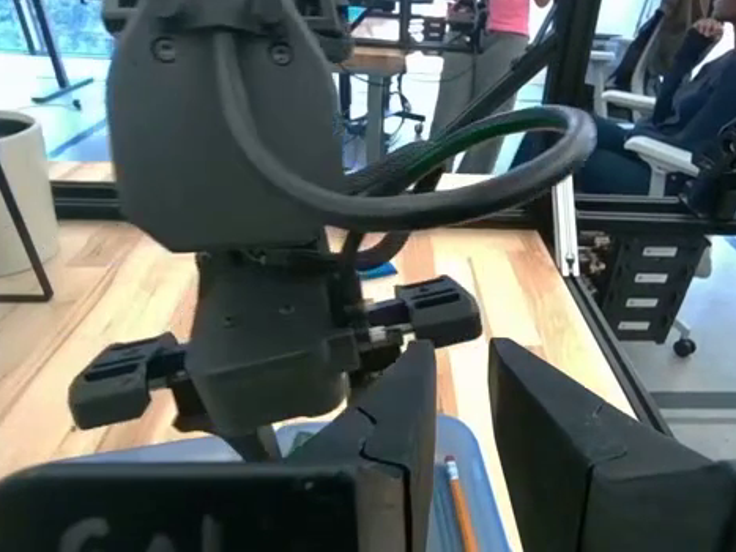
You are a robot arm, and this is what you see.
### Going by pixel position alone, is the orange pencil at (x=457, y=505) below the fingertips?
Yes.

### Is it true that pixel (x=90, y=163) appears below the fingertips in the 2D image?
No.

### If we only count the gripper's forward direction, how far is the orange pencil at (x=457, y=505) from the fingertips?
15.2 cm.

